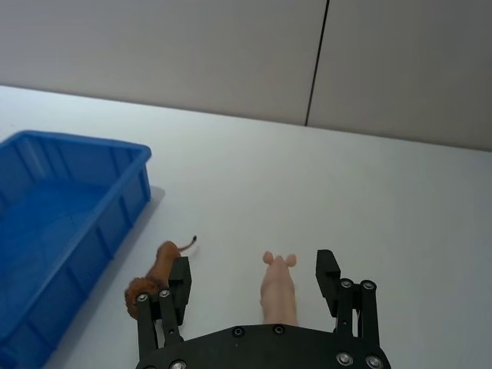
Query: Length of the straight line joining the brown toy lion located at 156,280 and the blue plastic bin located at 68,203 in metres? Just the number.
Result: 0.218
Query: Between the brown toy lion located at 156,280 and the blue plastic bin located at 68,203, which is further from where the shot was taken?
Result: blue plastic bin
